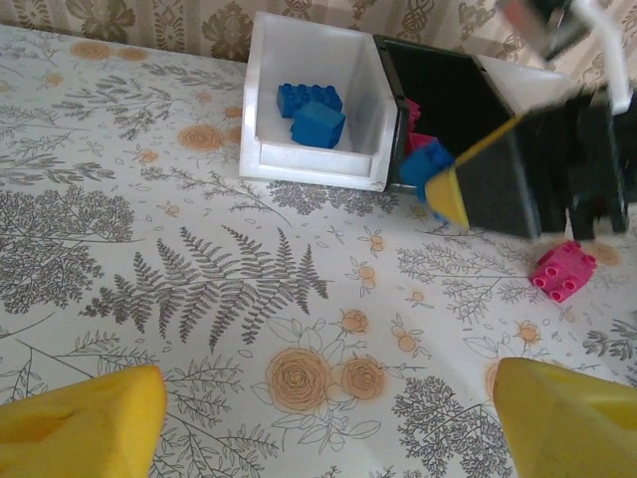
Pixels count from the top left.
black bin (x, y):
(x=448, y=95)
farther from viewpoint the spot at (x=211, y=120) vs the spot at (x=1, y=272):
spot at (x=211, y=120)
the spot at (x=598, y=73) depth estimate (m):
0.540
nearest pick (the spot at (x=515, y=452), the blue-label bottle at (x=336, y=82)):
Not visible.
